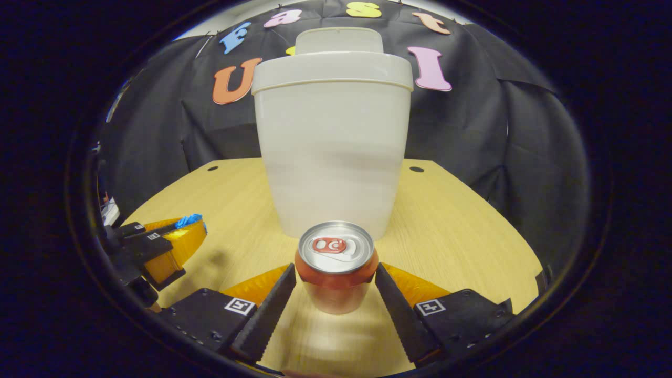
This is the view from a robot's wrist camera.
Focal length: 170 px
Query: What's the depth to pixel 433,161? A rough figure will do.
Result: roughly 65 cm
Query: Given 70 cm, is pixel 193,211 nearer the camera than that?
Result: yes
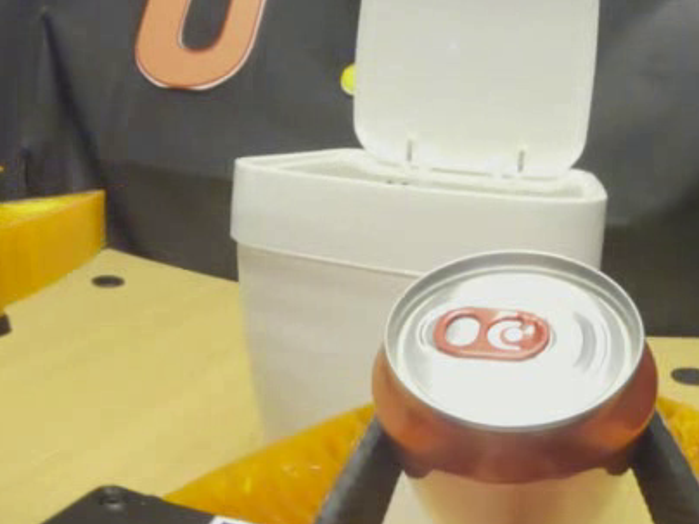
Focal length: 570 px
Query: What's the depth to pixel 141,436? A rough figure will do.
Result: roughly 48 cm
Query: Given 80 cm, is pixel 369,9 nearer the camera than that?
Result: yes
